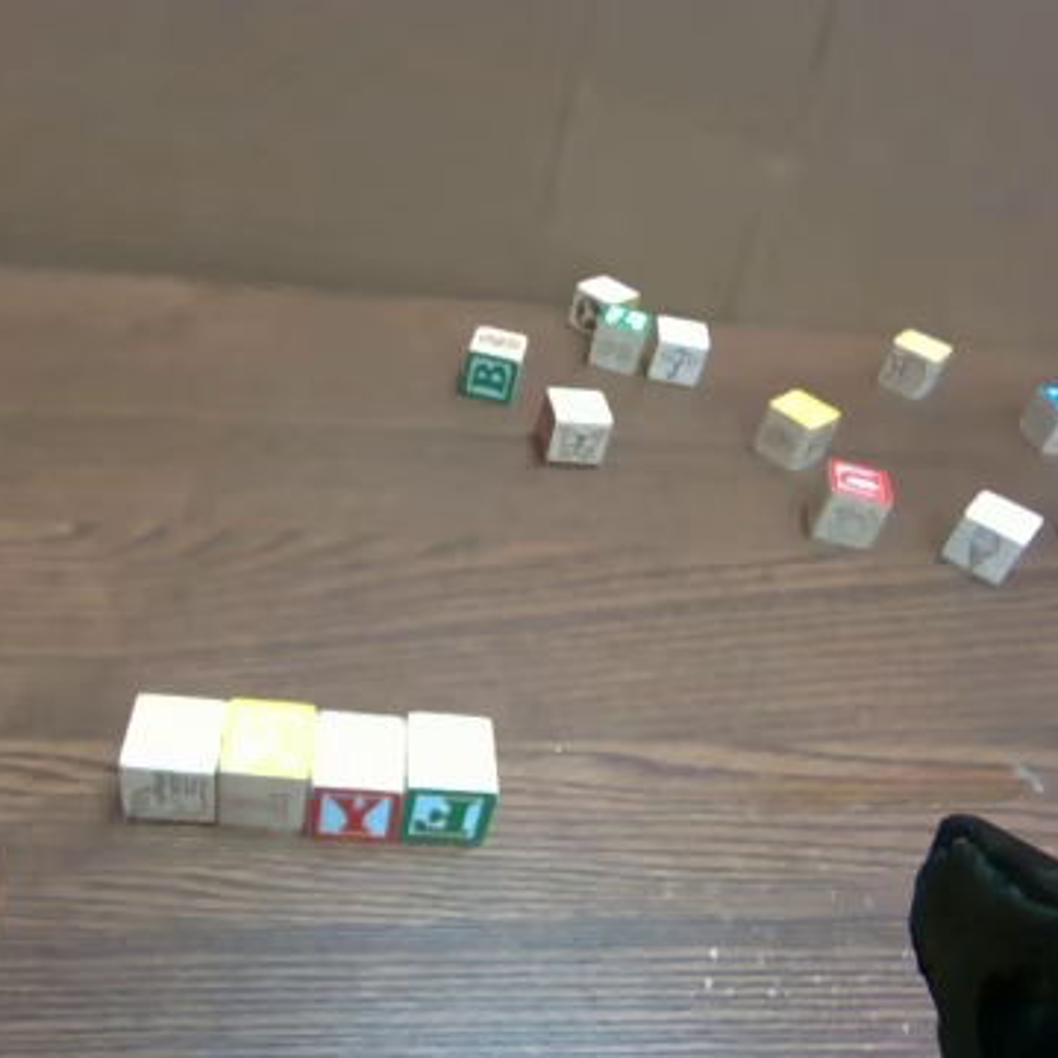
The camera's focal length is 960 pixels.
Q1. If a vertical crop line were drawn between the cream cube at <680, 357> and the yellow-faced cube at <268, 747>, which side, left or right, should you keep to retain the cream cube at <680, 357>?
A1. Right.

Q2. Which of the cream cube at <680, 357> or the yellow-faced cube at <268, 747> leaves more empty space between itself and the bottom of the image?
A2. The cream cube.

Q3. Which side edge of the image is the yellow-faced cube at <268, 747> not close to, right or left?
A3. Right.

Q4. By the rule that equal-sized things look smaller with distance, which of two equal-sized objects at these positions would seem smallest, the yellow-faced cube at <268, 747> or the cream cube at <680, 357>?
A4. The cream cube.

